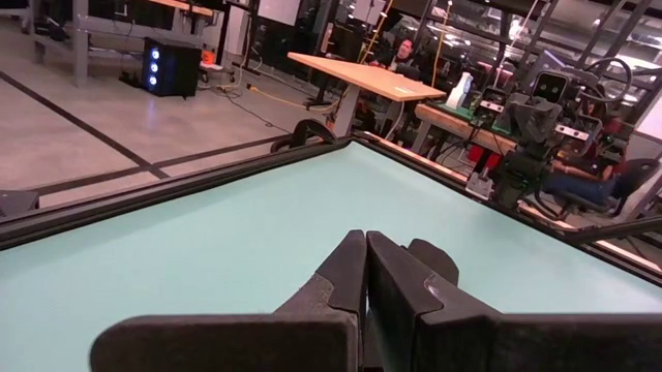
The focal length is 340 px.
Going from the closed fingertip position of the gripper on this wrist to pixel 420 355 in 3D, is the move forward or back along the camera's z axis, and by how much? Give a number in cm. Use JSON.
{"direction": "back", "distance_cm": 5.1}

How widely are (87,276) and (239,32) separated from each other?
4.78 m

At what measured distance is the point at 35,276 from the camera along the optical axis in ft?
0.84

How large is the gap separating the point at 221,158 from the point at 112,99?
1.19 metres

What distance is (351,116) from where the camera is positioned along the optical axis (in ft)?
7.60

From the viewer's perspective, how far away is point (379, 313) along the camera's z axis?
87 millimetres

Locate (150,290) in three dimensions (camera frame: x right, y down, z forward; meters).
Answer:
(-0.154, 0.086, 0.278)

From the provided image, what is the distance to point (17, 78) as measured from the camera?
99.88 inches

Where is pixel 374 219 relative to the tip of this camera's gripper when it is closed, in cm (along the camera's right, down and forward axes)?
(5.4, 2.9, 41.8)

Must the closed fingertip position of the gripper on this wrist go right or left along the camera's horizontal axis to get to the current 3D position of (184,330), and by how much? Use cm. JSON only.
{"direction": "left", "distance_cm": 2.6}

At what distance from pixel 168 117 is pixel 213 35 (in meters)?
1.51

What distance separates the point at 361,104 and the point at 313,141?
2.02m

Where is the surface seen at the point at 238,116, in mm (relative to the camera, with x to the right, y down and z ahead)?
(-977, -741, 3418)

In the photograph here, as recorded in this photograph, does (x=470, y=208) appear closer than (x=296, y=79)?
Yes

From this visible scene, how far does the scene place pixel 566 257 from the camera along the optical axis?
63.7cm

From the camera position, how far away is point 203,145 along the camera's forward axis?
8.421 feet

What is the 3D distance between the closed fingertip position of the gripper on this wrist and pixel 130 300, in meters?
0.24

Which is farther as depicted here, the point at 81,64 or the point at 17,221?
the point at 81,64

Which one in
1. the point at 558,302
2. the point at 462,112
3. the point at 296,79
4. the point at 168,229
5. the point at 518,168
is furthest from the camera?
the point at 296,79

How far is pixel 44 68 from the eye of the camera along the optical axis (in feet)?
9.44

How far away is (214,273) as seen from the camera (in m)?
0.32

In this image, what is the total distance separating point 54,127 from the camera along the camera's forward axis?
6.871ft

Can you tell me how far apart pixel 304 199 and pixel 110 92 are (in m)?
3.16

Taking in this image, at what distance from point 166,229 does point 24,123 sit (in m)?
2.43

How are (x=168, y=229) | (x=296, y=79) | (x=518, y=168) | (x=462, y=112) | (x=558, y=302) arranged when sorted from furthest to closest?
1. (x=296, y=79)
2. (x=462, y=112)
3. (x=518, y=168)
4. (x=558, y=302)
5. (x=168, y=229)

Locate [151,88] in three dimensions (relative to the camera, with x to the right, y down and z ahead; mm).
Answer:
(-1712, -942, 3118)

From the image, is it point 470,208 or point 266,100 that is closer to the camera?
point 470,208
